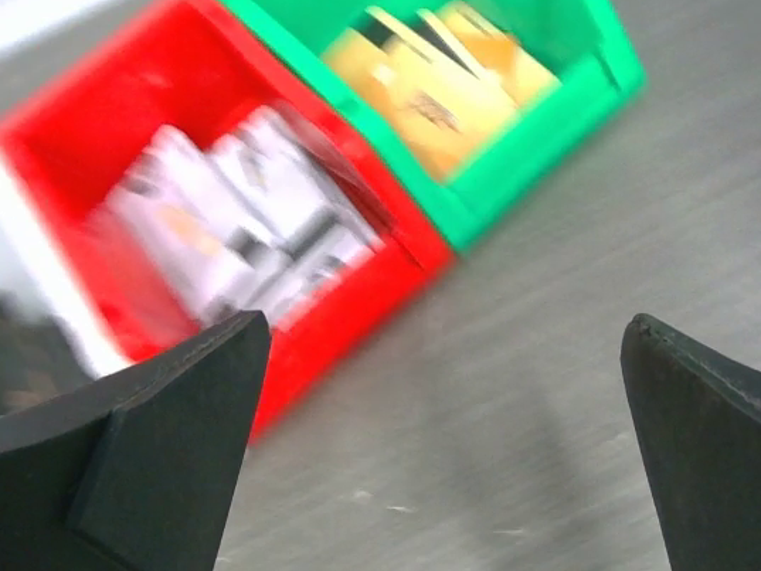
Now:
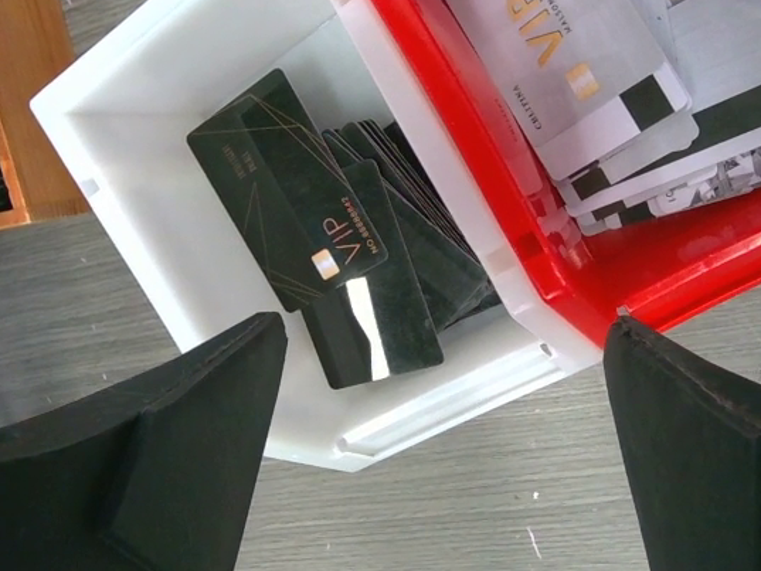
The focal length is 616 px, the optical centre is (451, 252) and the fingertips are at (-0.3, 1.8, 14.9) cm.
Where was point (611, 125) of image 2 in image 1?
[227, 266]
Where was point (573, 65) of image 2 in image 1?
[201, 237]
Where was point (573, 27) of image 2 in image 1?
[200, 215]
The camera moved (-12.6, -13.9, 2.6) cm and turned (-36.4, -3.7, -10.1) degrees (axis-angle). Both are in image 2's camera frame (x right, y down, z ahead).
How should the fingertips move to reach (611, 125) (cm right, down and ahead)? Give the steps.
Same point in image 1: (227, 266)
Lens distortion: small
Without the rotation = (227, 266) rotated by (36.4, 3.7, 10.1) degrees = (265, -224)
Parallax in y = -224 − 125 = -349 px
Pixels from centre = -224 − 252 = -476 px
Depth = (focal length × move down − pixels from centre × move ahead) / parallax = (616 × (-13.9) − (-476) × 2.6) / (-349) = (-8562.4 − (-1237.6)) / (-349) = -7324.8 / (-349) = 21.0 cm
Right of the camera = (x − centre x) × depth / focal length = (611 − 451) × 21.0 / 616 = 5.5 cm
Down from the camera = (y − centre y) × depth / focal length = (125 − 252) × 21.0 / 616 = -4.3 cm
Offset = (right, down, depth) − fingertips = (5.5, -4.3, 21.0) − (-0.3, 1.8, 14.9) = (5.8, -6.1, 6.1) cm
Would the fingertips close on that exact spot? no
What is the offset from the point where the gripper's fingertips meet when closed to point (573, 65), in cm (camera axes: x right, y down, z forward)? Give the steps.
Same point in image 1: (201, 237)
Lens distortion: small
Without the rotation = (201, 237) rotated by (36.4, 3.7, 10.1) degrees = (232, -276)
Parallax in x = 232 − 573 = -341 px
Pixels from centre = 232 − 451 = -219 px
Depth = (focal length × move right − pixels from centre × move ahead) / parallax = (616 × (-12.6) − (-219) × 2.6) / (-341) = (-7761.6 − (-569.4)) / (-341) = -7192.2 / (-341) = 21.1 cm
Right of the camera = (x − centre x) × depth / focal length = (573 − 451) × 21.1 / 616 = 4.2 cm
Down from the camera = (y − centre y) × depth / focal length = (65 − 252) × 21.1 / 616 = -6.4 cm
Offset = (right, down, depth) − fingertips = (4.2, -6.4, 21.1) − (-0.3, 1.8, 14.9) = (4.5, -8.2, 6.2) cm
Would the fingertips close on that exact spot? no
